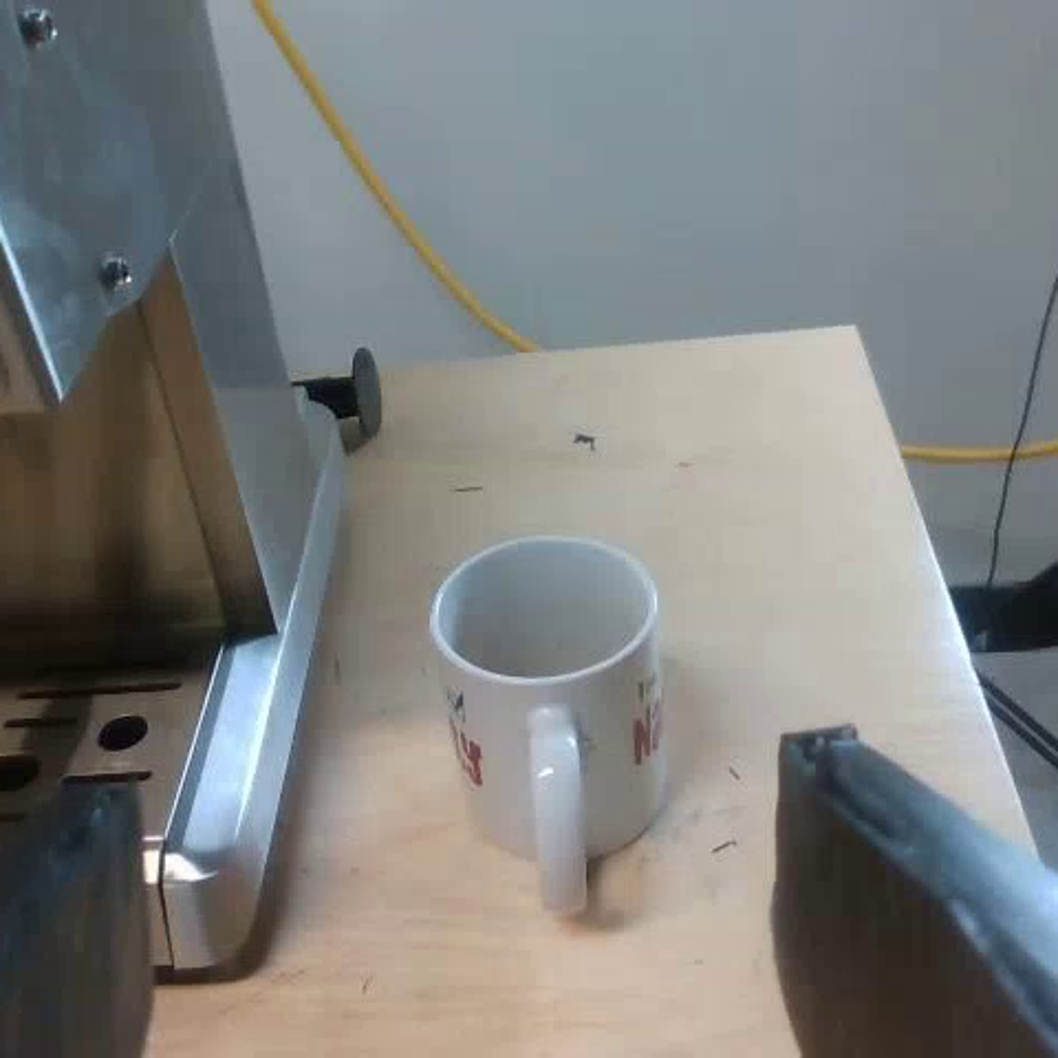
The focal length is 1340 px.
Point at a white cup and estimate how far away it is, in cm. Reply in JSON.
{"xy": [545, 627], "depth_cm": 52.7}
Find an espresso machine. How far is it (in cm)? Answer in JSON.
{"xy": [25, 479], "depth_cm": 50.9}
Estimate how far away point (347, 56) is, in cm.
116.9
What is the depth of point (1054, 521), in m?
1.39
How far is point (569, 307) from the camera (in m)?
1.29
